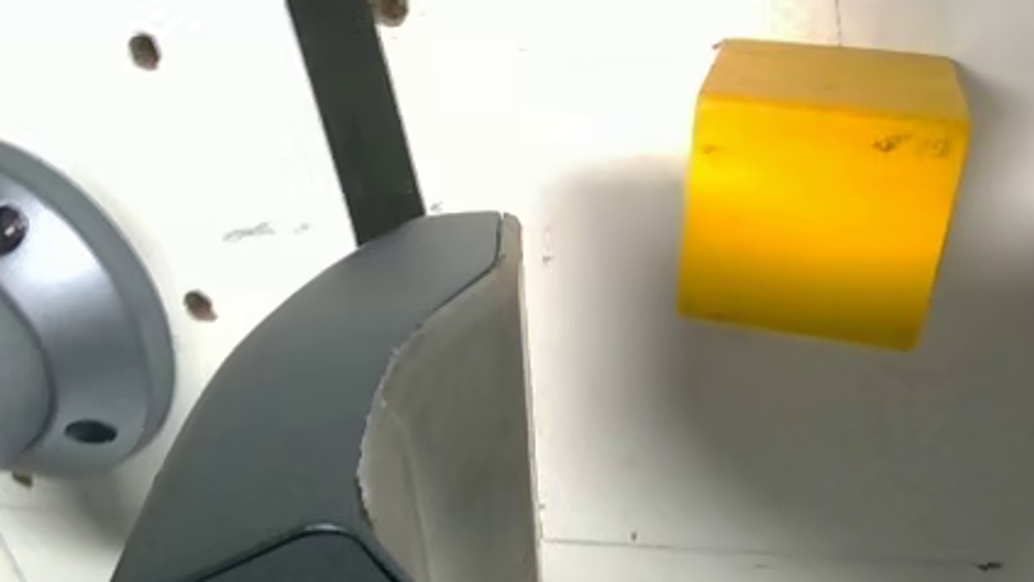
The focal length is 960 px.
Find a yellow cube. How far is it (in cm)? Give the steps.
Location: (829, 150)
Edge pixels: (690, 171), (952, 207)
Size in the image = √((952 - 690)² + (207 - 171)²) = 264 px
Actual size ≈ 4.0 cm
Distance = focal length × actual size / size in the image = 960 × 4.0 / 264 = 14.5 cm
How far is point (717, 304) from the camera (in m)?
0.162
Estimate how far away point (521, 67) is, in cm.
19.6
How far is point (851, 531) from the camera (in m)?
0.223
